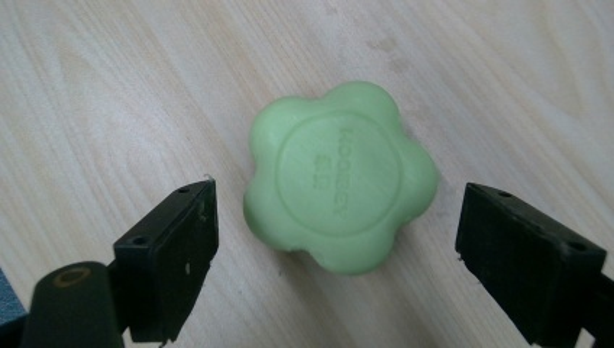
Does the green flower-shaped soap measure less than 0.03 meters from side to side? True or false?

false

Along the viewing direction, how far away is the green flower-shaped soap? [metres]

roughly 0.097 meters

